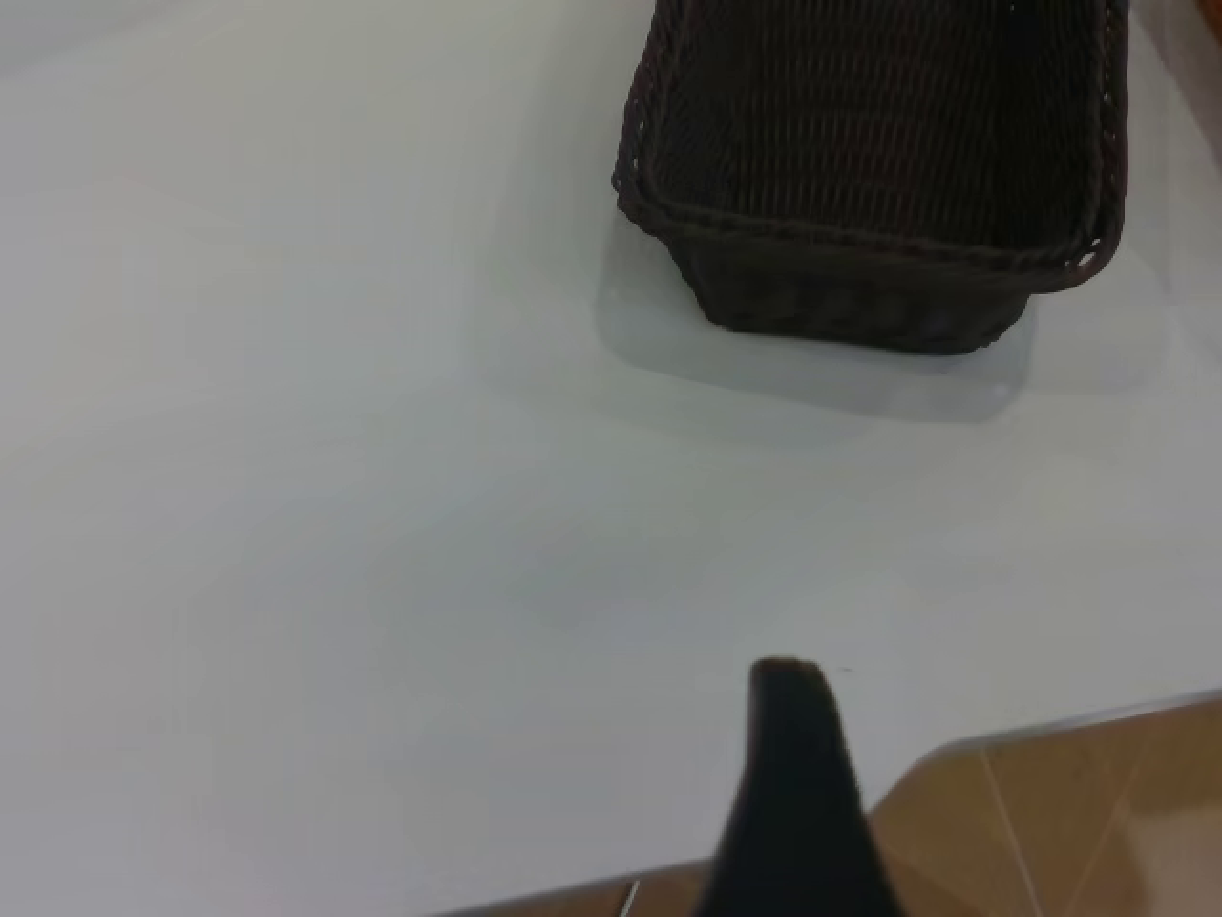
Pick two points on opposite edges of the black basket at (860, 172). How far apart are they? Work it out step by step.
True size: about 20.4 cm
Edge pixels: (611, 177), (1127, 177)
Size in the image = 1127 - 611 = 516 px
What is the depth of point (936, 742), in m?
0.464
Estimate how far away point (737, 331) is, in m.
0.555
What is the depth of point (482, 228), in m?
0.588
